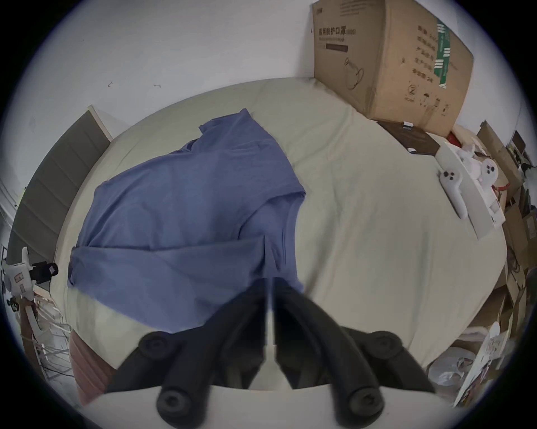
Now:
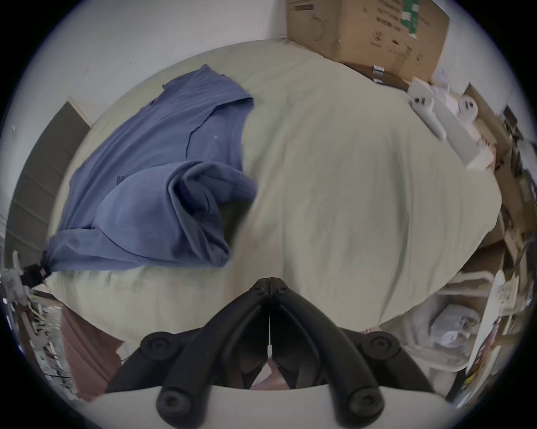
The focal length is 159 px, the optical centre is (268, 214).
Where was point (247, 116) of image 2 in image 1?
[298, 214]
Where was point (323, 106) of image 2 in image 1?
[367, 203]
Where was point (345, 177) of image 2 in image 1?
[378, 291]
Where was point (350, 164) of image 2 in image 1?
[383, 277]
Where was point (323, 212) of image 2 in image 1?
[357, 323]
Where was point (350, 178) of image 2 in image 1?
[382, 291]
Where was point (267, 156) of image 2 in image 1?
[320, 272]
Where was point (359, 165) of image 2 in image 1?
[390, 277]
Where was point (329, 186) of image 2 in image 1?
[365, 301]
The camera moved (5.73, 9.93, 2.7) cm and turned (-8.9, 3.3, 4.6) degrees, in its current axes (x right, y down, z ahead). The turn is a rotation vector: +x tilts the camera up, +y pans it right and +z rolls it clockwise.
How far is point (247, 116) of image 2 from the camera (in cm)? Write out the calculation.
In image 1: (298, 214)
Lens distortion: too large to triangulate
Estimated depth ≈ 19.4 cm
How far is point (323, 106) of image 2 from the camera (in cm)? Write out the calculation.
In image 1: (367, 203)
Lens distortion: too large to triangulate
Estimated depth ≈ 19.4 cm
